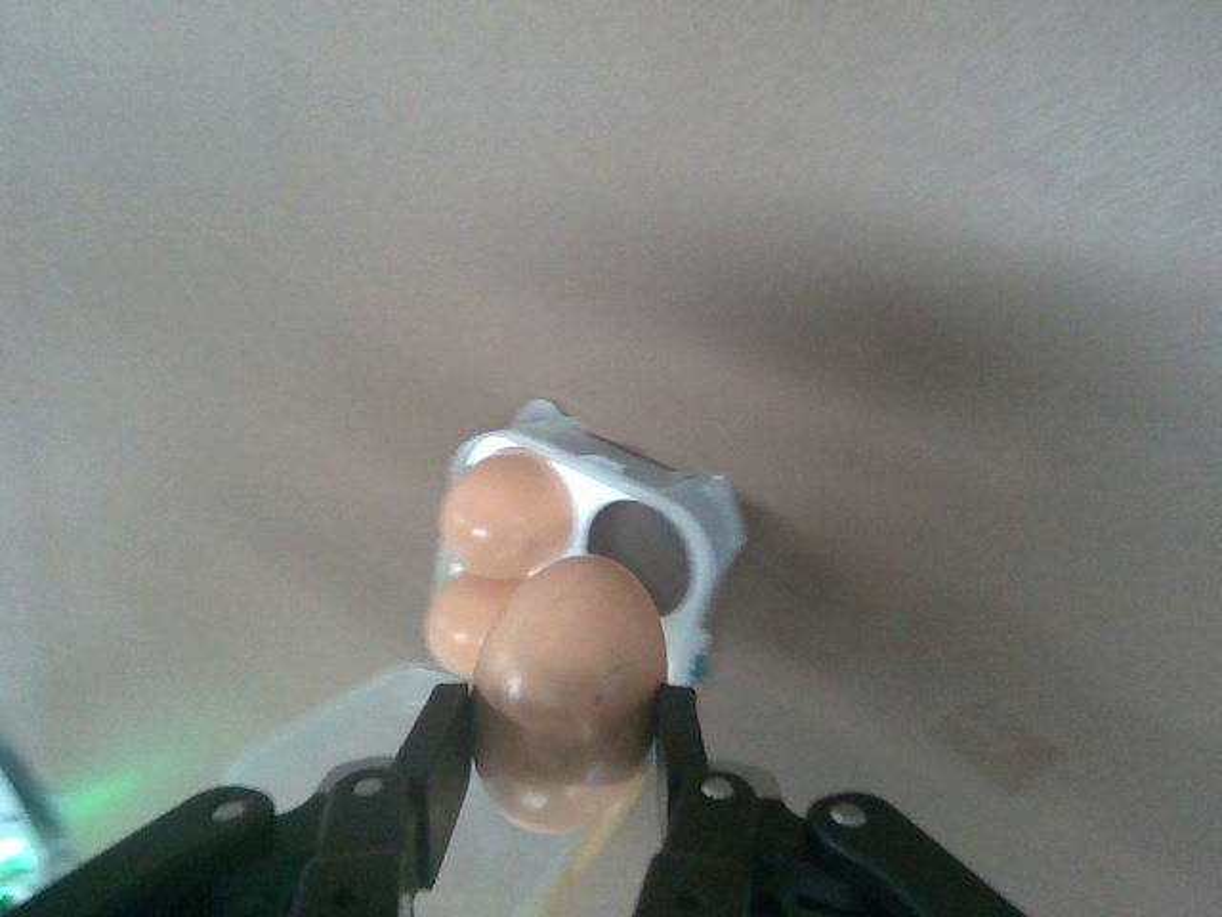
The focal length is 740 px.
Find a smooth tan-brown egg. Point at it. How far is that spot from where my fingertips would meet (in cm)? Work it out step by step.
Where the fingertips would meet: pixel (567, 730), depth ~ 16.4 cm
Smooth tan-brown egg: pixel (569, 667), depth ~ 14.6 cm
Forward = object depth - fingertip depth = 14.6 - 16.4 = -1.8 cm
Right of the fingertips ~ 0.2 cm
Down from the fingertips ~ -1.9 cm
Distance = sqrt(forward**2 + right**2 + down**2) = sqrt((-1.8)**2 + 0.2**2 + (-1.9)**2) = 2.6 cm
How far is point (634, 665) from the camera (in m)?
0.151
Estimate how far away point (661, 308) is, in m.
0.249
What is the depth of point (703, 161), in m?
0.230
